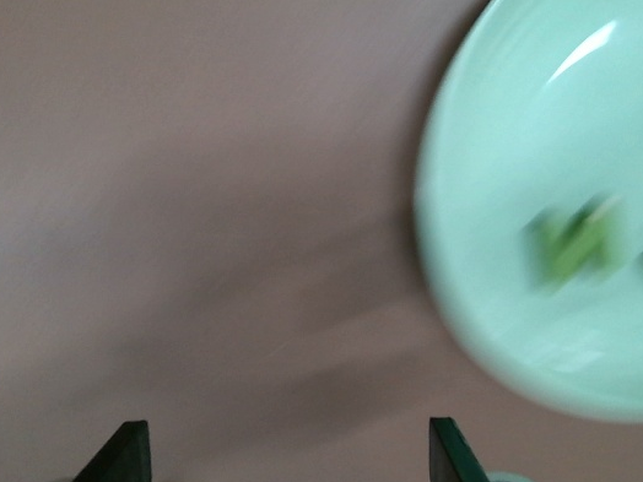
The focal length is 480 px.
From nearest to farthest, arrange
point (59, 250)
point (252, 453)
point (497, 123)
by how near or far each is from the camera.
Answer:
point (497, 123) < point (59, 250) < point (252, 453)

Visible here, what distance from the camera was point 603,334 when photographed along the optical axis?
207 millimetres

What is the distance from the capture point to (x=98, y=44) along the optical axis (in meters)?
0.187

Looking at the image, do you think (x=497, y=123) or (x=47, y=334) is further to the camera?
(x=47, y=334)

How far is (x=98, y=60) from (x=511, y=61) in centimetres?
16.0

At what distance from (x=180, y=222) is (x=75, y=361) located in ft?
0.288

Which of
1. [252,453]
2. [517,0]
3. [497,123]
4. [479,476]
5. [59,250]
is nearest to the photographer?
[479,476]

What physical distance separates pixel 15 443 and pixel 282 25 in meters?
0.238

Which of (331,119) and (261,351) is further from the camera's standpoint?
(261,351)

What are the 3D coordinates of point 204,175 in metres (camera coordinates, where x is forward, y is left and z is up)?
(0.199, 0.049, 0.027)

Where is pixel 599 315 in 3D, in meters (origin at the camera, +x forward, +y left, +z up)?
(0.206, -0.122, -0.033)

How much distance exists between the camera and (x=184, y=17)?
184 millimetres

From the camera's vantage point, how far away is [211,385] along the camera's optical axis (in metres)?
0.224

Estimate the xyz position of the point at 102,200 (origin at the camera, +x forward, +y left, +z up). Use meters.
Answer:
(0.203, 0.094, 0.017)

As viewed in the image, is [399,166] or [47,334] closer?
[399,166]

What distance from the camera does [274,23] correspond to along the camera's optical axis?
18.4cm

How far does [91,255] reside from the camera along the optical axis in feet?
0.685

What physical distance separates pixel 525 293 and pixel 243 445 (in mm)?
152

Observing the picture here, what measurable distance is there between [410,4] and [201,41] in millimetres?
81

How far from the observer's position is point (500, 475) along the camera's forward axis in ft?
0.746

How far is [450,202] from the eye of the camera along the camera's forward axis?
0.183 metres

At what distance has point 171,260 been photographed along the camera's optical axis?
209mm

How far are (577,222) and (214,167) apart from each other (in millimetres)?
152
